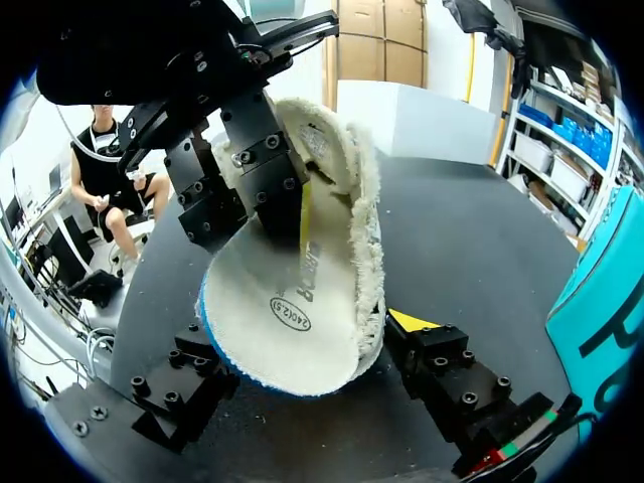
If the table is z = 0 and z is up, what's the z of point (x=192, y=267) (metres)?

0.000 m

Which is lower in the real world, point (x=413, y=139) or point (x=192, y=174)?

point (x=413, y=139)

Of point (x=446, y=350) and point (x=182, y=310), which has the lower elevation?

point (x=182, y=310)

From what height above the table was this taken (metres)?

0.129 m

